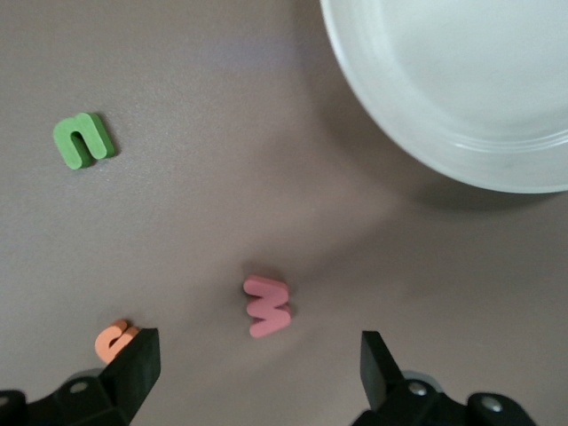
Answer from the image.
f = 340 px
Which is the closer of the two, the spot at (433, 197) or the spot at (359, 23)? spot at (359, 23)
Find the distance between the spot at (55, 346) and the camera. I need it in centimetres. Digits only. 21.0
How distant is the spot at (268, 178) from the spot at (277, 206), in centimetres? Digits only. 1.6
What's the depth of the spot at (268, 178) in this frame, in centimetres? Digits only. 18.3
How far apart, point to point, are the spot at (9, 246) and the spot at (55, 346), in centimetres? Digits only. 6.7
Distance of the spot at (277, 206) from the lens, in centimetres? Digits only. 18.7
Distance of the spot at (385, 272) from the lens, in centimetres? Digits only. 19.5
